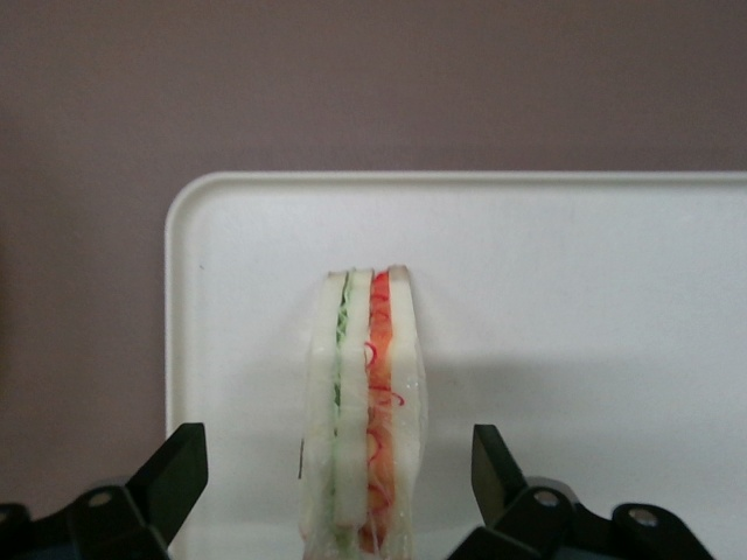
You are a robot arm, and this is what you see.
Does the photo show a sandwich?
yep
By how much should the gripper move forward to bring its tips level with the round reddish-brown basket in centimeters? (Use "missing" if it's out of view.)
missing
